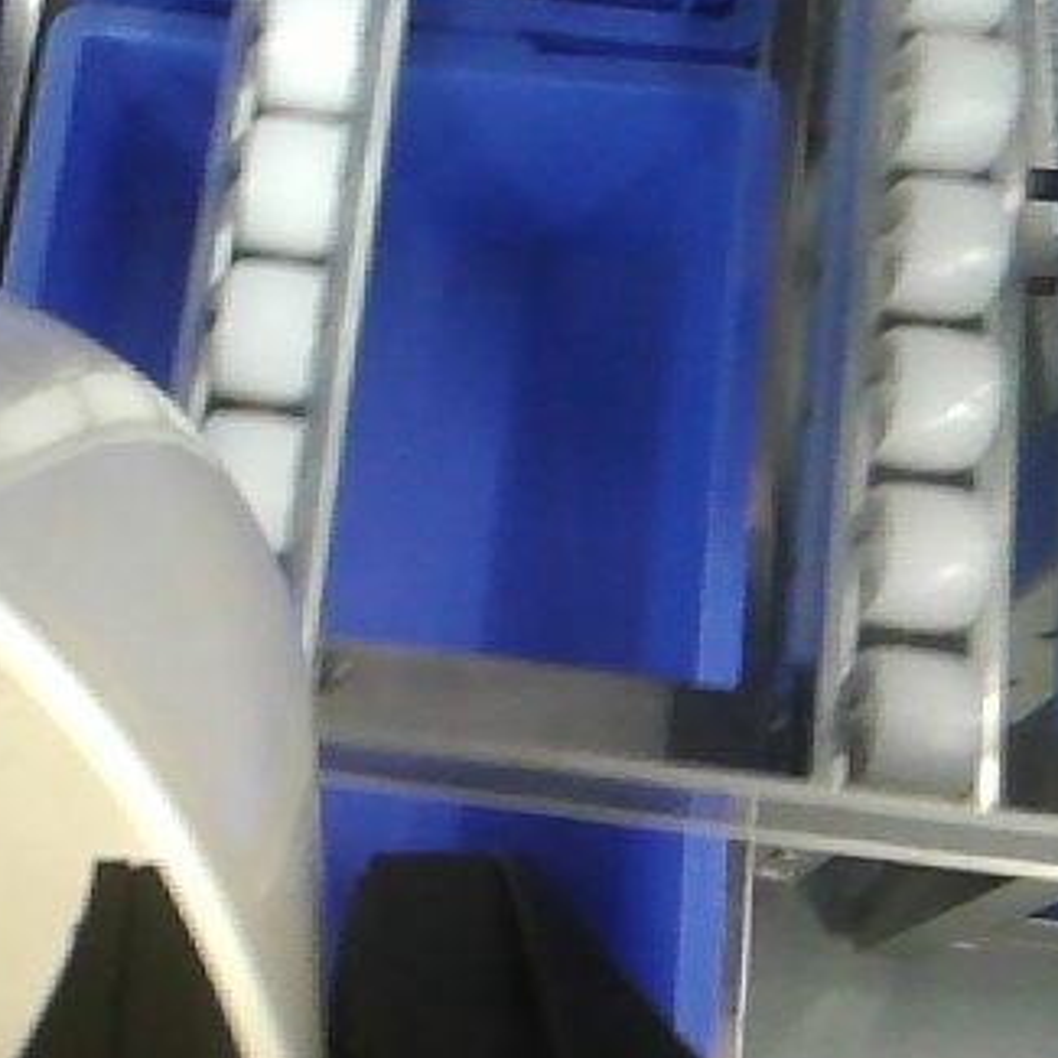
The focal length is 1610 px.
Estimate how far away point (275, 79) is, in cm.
37.3
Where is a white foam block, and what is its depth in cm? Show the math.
Pixel: (939, 385)
Edges: (939, 327), (939, 473)
Span in the image = 473 - 327 = 146 px
True span: about 3.2 cm
Depth = focal length * true span / span in the image = 1610 * 3.2 / 146 = 35.3 cm
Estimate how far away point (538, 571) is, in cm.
86.9
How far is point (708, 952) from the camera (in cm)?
68.5
